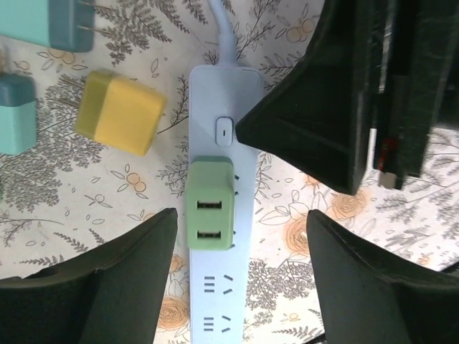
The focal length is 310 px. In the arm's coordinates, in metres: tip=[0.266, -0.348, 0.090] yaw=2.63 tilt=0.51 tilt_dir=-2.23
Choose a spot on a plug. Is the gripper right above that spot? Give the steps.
Plug: pixel (210, 179)
Where the gripper would land: (236, 173)
Offset right in the image ≈ -0.015 m
Offset up in the image ≈ 0.011 m
Image right, in the arm's axes = (cos(yaw), sin(yaw)) = (cos(2.63), sin(2.63)) = (-0.872, 0.490)
Image up, in the arm's axes = (-sin(yaw), cos(yaw)) = (-0.490, -0.872)
Move = offset right × image right + offset up × image up = -0.015 × (-0.872, 0.490) + 0.011 × (-0.490, -0.872) = (0.008, -0.017) m
Target = tip + move = (0.266, -0.348) + (0.008, -0.017) = (0.274, -0.365) m
Distance to move = √(0.008² + (-0.017)²) = 0.019 m
Lined up (within 0.02 m)? 0.019 < 0.02, so yes
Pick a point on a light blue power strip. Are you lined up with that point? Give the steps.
Light blue power strip: pixel (226, 86)
Where the gripper would land: (236, 173)
Offset right in the image ≈ -0.004 m
Offset up in the image ≈ 0.055 m
Image right, in the arm's axes = (cos(yaw), sin(yaw)) = (cos(2.63), sin(2.63)) = (-0.872, 0.490)
Image up, in the arm's axes = (-sin(yaw), cos(yaw)) = (-0.490, -0.872)
Move = offset right × image right + offset up × image up = -0.004 × (-0.872, 0.490) + 0.055 × (-0.490, -0.872) = (-0.023, -0.050) m
Target = tip + move = (0.266, -0.348) + (-0.023, -0.050) = (0.243, -0.398) m
Distance to move = √((-0.023)² + (-0.050)²) = 0.055 m
Lined up (within 0.02 m)? 0.055 ≥ 0.02, so no
